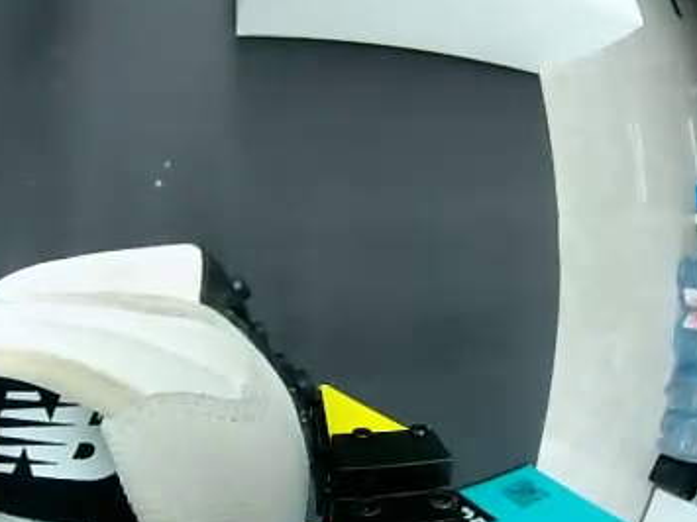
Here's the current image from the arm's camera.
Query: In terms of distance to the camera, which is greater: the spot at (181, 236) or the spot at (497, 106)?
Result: The spot at (497, 106) lies farther out.
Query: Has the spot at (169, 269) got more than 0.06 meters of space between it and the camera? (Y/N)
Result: Y.
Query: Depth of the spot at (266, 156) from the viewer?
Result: That's 0.28 meters.
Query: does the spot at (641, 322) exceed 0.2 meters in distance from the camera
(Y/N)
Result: Y.
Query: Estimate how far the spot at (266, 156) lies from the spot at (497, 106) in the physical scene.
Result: Roughly 0.22 meters in a straight line.
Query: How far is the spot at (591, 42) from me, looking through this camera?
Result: It's about 0.28 meters away.
